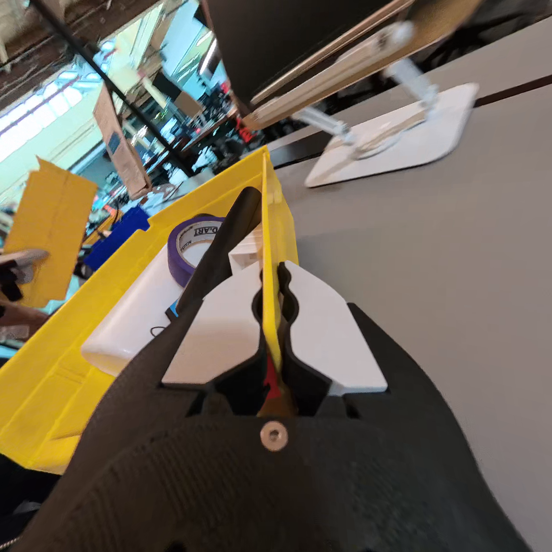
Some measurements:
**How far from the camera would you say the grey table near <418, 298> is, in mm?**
Approximately 194mm

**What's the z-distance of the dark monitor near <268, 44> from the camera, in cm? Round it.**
Approximately 27cm

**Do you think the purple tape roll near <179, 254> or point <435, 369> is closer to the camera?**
Point <435, 369>

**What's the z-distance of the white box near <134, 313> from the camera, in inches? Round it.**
Approximately 7in

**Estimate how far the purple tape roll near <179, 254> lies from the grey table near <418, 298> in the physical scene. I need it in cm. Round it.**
Approximately 21cm

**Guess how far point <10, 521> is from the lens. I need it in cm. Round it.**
Approximately 28cm

